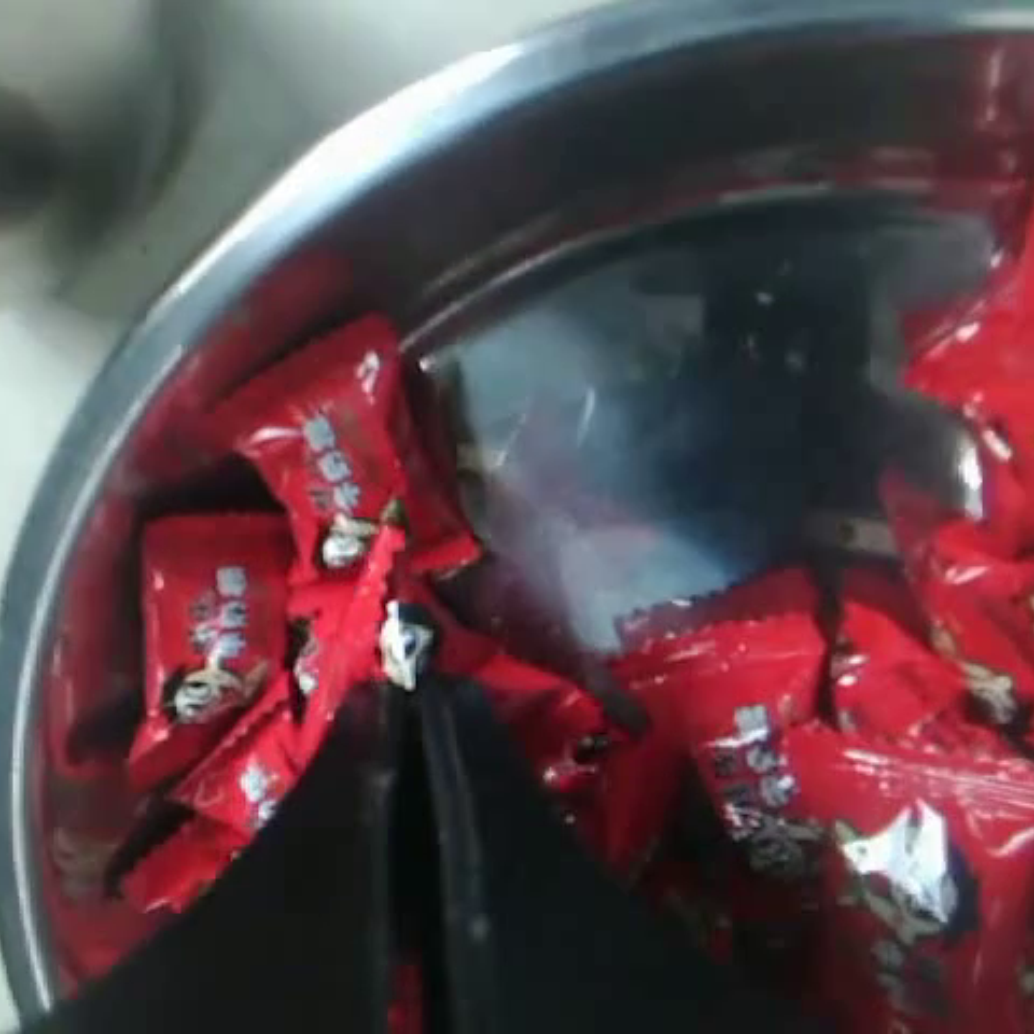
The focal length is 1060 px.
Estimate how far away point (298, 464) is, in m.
0.15
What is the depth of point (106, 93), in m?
0.14
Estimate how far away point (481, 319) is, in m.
0.15
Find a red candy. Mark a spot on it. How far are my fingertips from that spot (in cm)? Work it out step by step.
Where the fingertips would meet: pixel (413, 754), depth ≈ 12.0 cm
Red candy: pixel (214, 571), depth ≈ 15.4 cm
Forward = object depth − fingertip depth = 15.4 − 12.0 = 3.4 cm
Right of the fingertips ≈ -2.9 cm
Down from the fingertips ≈ -1.7 cm
Distance = √(forward² + right² + down²) = √(3.4² + (-2.9)² + (-1.7)²) = 4.8 cm
